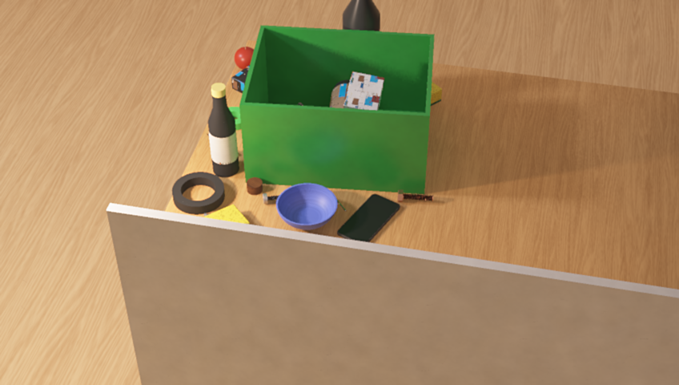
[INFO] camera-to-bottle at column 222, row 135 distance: 2.36 metres.
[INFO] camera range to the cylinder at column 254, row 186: 2.39 metres.
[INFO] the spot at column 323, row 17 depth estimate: 4.07 metres.
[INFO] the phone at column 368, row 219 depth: 2.34 metres.
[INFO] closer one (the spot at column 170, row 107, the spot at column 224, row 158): The spot at column 224, row 158.
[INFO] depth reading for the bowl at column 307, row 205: 2.37 metres.
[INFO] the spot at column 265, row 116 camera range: 2.30 metres.
